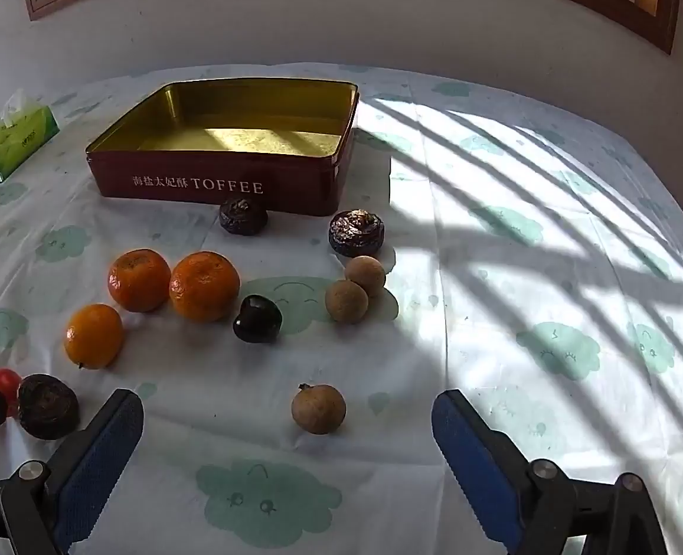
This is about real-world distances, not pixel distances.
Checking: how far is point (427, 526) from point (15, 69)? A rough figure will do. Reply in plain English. The distance of point (427, 526) from point (15, 69) is about 133 centimeters.
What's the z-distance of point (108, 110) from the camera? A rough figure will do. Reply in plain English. From the viewpoint of this photo, point (108, 110) is 44 centimeters away.
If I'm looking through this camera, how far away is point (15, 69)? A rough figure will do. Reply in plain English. The z-distance from the camera to point (15, 69) is 61 centimeters.
